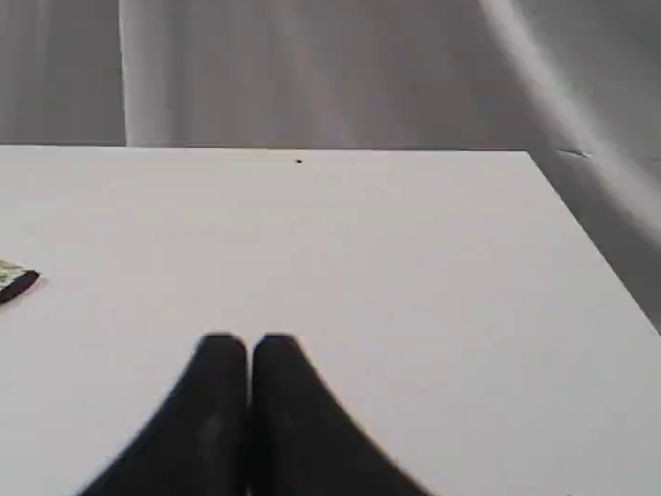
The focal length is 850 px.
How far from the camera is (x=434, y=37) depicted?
4.667ft

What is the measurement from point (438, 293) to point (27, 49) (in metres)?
1.093

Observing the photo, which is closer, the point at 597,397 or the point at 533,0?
the point at 597,397

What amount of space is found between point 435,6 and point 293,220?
917 millimetres

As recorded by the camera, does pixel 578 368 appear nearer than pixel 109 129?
Yes

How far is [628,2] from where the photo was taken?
1442mm

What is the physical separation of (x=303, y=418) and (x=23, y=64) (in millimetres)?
1434

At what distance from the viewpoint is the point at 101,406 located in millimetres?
414

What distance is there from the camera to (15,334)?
18.01 inches

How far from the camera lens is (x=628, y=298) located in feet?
1.741

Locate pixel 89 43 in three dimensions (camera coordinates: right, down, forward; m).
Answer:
(-0.404, -0.343, 1.383)

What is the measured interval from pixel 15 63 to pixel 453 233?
1054 millimetres

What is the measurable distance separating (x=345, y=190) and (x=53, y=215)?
21.2 cm

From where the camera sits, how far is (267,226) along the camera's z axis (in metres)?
0.578

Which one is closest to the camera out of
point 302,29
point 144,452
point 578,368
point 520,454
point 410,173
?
point 144,452

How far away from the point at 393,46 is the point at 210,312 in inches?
40.30

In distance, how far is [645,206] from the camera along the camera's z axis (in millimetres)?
1620

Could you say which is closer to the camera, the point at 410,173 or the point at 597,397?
the point at 597,397

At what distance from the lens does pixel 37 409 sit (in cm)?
41.0

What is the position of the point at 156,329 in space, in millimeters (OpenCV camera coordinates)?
(-97, 45, 469)

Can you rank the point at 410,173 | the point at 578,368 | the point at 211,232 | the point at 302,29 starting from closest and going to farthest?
the point at 578,368 < the point at 211,232 < the point at 410,173 < the point at 302,29

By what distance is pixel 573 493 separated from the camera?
15.44 inches

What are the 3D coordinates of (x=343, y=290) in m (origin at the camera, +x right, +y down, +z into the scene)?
(0.008, 0.025, 0.518)
